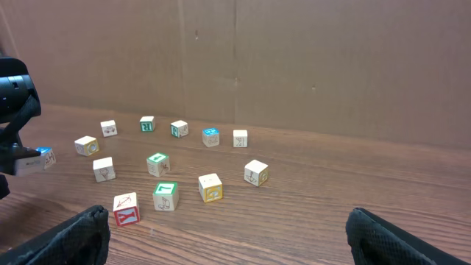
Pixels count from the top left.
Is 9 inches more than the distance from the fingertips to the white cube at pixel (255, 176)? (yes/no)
no
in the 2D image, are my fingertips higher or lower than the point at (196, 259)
higher
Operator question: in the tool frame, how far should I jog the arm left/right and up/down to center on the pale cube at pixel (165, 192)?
3.9 inches left, then 6.0 inches down
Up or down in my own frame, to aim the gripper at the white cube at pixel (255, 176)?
down
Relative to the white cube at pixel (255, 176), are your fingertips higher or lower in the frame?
lower
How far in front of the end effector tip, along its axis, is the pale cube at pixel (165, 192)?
8.0 inches
